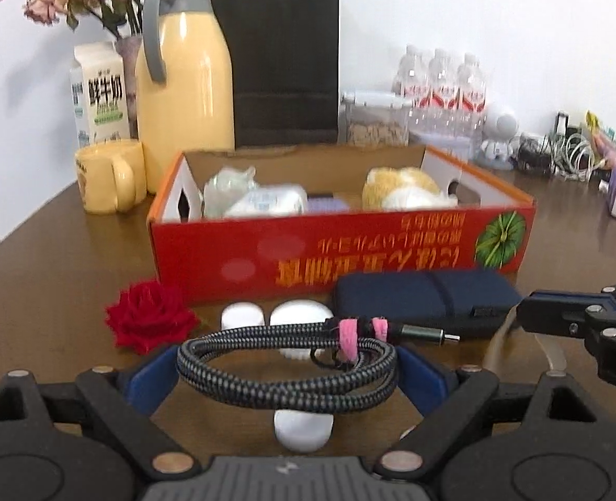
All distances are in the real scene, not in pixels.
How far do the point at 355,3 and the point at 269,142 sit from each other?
32.9cm

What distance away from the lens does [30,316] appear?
260 millimetres

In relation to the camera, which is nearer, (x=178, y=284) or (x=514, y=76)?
(x=178, y=284)

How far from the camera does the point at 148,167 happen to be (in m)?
0.50

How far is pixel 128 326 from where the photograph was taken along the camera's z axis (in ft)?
0.74

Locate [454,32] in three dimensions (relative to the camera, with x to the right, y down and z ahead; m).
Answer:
(0.303, -0.443, 0.669)

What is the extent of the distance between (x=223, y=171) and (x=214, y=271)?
0.537 feet

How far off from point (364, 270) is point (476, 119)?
57.1cm

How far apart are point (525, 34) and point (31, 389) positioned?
96.4 cm

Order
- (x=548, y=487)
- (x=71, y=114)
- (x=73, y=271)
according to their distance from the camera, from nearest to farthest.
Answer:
1. (x=548, y=487)
2. (x=73, y=271)
3. (x=71, y=114)

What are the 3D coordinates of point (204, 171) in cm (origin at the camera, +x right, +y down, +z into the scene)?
(-12.6, -9.6, 46.0)

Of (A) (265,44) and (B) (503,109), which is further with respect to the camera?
(B) (503,109)

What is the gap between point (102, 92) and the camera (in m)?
0.51

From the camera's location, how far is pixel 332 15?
0.54m

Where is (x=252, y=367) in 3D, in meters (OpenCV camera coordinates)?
(-0.034, 0.072, 0.231)

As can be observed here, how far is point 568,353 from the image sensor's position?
238 millimetres

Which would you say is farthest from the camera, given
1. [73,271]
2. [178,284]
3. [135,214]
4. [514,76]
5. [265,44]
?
[514,76]

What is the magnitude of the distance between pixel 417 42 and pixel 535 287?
1.870 ft

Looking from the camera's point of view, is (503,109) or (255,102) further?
(503,109)

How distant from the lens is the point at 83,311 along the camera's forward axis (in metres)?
0.27

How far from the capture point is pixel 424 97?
0.68m

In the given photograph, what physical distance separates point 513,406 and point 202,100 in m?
0.49

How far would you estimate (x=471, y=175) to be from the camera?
0.41m
